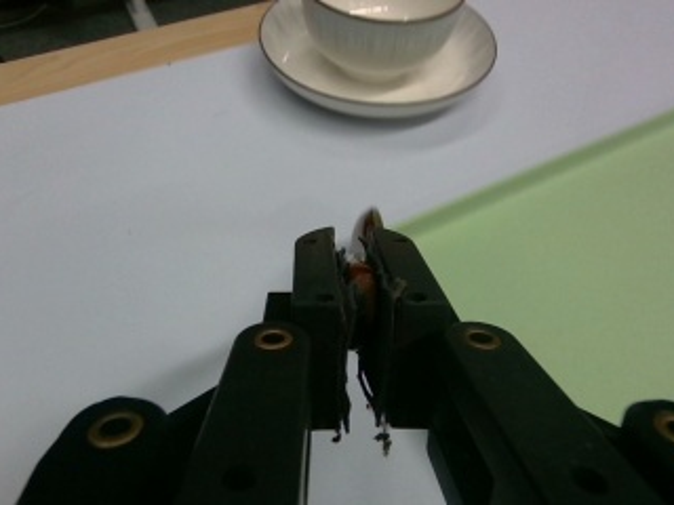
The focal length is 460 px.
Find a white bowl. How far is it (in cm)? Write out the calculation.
Position in the image: (378, 36)
Endpoints: (314, 41), (445, 41)
Size in the image = 445 - 314 = 131 px
True size ≈ 8.9 cm
Distance = focal length * true size / size in the image = 460 * 8.9 / 131 = 31.3 cm
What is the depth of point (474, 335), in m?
0.075
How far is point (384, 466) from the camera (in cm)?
20.3
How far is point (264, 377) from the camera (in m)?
0.065
